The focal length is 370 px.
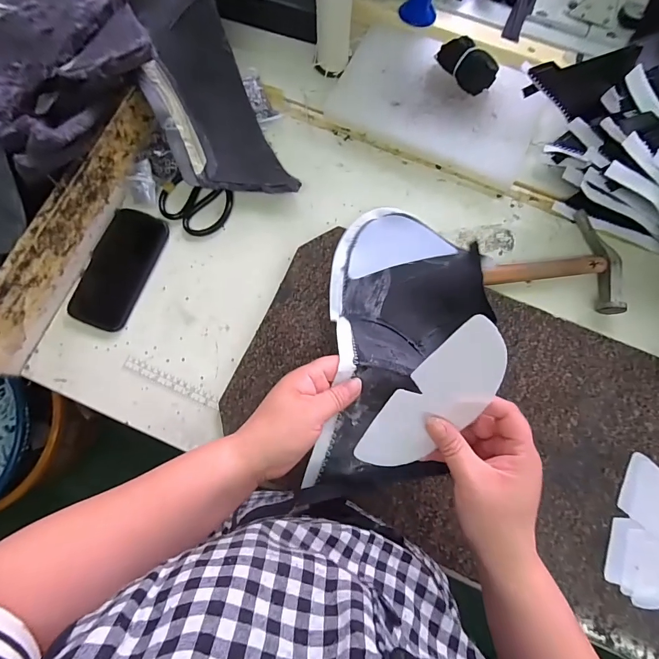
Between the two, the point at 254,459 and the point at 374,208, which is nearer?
the point at 254,459

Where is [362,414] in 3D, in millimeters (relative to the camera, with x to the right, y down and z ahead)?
(30, 78, 337)

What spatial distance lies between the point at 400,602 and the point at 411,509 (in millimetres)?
196

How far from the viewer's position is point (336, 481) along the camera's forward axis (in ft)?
1.120

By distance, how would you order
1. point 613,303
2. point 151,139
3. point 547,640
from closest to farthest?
point 547,640, point 613,303, point 151,139

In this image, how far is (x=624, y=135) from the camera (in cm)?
39.5

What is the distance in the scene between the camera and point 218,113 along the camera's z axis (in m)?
0.524

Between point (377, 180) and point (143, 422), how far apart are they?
470 millimetres

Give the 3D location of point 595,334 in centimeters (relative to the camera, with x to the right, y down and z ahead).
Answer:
(34.7, 0.7, 47.8)

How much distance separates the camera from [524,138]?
535 mm

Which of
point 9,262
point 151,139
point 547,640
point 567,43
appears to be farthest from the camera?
point 567,43

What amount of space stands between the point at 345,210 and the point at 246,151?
6.59 inches

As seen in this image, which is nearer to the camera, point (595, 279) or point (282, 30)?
point (595, 279)

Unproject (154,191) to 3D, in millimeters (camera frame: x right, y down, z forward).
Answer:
(-255, -201, 534)

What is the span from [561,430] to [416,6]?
656 mm

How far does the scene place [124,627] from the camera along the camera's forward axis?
0.548 ft

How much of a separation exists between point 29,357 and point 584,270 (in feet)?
2.492

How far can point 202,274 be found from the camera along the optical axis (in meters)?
0.519

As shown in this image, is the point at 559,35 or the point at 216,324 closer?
the point at 216,324

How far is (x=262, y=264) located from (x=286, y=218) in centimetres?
7.9

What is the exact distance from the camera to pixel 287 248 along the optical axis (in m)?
0.526

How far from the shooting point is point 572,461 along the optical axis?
1.464 feet

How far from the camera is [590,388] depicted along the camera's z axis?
1.526 feet
